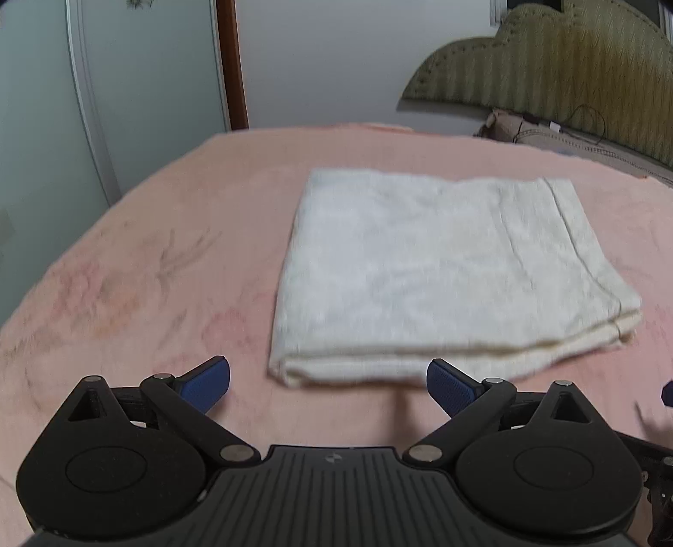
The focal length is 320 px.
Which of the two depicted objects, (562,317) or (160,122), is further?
(160,122)

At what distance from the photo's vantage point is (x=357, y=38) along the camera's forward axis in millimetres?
1070

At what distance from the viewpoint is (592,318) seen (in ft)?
0.54

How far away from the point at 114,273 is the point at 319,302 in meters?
0.22

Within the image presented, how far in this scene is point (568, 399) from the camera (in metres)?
0.07

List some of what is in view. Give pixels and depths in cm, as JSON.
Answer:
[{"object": "pants", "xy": [443, 271], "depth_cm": 21.0}, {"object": "pink bed", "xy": [141, 262], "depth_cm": 27.0}]

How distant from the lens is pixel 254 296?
23.7 centimetres

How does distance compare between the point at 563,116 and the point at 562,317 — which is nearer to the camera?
the point at 562,317

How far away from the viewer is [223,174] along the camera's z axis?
1.370 ft

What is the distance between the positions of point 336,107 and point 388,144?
0.94 m

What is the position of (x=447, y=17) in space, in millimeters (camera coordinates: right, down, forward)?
(453, -1044, 929)

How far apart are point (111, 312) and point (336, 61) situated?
52.52 inches

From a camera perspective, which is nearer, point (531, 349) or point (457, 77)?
point (531, 349)

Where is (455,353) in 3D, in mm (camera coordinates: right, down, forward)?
(65, 43, 162)

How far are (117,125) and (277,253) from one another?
2.495ft

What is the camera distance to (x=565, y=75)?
887 mm

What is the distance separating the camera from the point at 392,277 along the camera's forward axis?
215mm

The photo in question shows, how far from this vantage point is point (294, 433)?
15.7 centimetres
